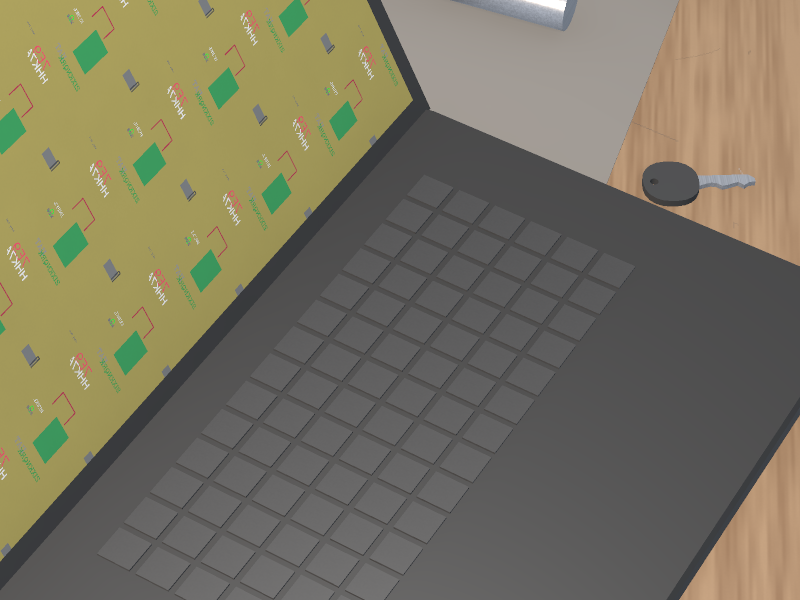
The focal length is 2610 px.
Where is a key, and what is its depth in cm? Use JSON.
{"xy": [684, 183], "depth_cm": 123.3}
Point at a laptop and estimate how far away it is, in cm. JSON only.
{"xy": [347, 330], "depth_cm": 114.8}
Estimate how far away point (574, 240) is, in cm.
119.1
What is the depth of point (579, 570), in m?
1.062
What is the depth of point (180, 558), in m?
1.059
